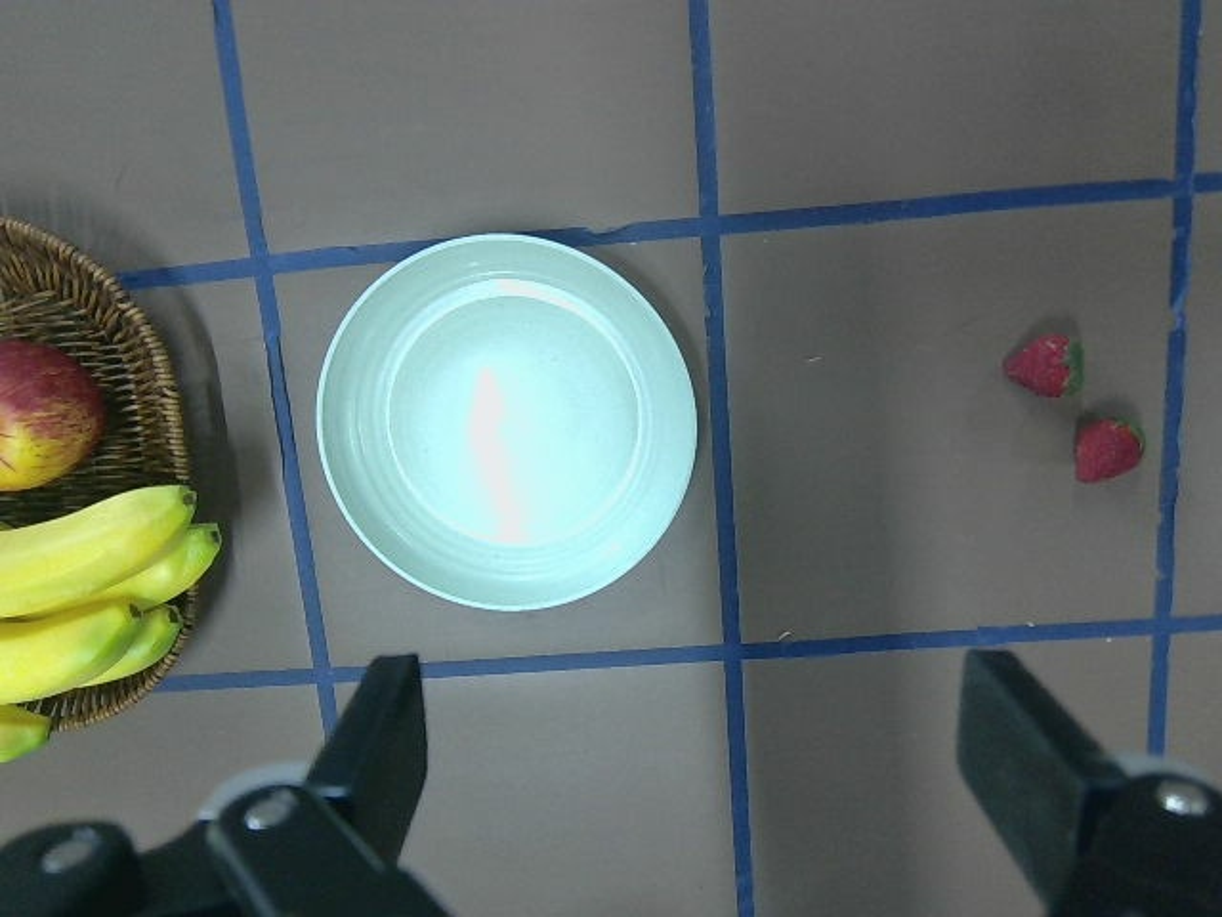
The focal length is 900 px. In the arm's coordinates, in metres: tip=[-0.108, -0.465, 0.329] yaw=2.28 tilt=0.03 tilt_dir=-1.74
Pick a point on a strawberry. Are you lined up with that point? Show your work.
Strawberry: at (1045, 367)
Spot straight below the gripper: (674, 422)
Offset right in the picture ≈ 0.185 m
Offset up in the picture ≈ 0.026 m
Picture right, in the arm's axes = (cos(yaw), sin(yaw)) = (cos(2.28), sin(2.28)) = (-0.651, 0.759)
Picture up, in the arm's axes = (-sin(yaw), cos(yaw)) = (-0.759, -0.651)
Move = offset right · picture right + offset up · picture up = 0.185 · (-0.651, 0.759) + 0.026 · (-0.759, -0.651) = (-0.140, 0.123) m
Goal = tip + move = (-0.108, -0.465) + (-0.140, 0.123) = (-0.248, -0.342) m
Length of the move = √((-0.140)² + 0.123²) = 0.186 m
Lined up (within 0.02 m)? 0.186 ≥ 0.02, so no
